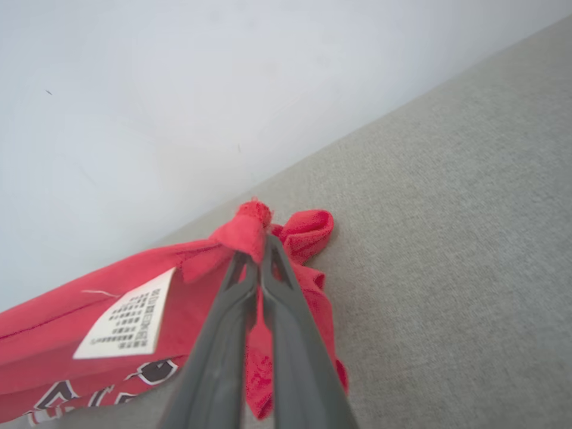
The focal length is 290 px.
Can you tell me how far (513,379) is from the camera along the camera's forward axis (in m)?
0.132

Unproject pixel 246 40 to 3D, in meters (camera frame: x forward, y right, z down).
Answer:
(0.425, -0.056, -0.245)

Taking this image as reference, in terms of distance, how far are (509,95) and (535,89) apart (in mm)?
18

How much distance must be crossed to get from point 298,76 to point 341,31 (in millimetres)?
81

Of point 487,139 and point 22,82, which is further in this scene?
point 22,82

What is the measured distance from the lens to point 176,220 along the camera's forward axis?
2.035 ft

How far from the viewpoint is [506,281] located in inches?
6.29

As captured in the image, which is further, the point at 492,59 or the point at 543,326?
the point at 492,59

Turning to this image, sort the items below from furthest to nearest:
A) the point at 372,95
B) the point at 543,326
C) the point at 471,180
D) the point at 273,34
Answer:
the point at 372,95 > the point at 273,34 > the point at 471,180 > the point at 543,326

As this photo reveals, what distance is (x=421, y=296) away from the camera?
0.580 feet

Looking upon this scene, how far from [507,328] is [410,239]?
0.078 m

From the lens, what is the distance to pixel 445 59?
45.2cm

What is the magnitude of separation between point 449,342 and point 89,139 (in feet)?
1.935

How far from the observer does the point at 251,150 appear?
53.0 centimetres

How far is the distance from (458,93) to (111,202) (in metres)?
0.607

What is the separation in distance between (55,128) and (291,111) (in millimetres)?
406

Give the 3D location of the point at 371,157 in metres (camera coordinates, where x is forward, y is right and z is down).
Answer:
(0.298, 0.085, -0.057)

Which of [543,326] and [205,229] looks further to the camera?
[205,229]

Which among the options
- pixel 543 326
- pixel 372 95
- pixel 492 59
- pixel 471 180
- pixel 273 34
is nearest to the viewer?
pixel 543 326

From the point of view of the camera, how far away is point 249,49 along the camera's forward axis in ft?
1.419

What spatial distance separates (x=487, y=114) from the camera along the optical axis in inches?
10.04

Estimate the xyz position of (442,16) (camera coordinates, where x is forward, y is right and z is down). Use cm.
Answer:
(41.7, 21.3, -27.0)

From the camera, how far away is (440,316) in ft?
0.540
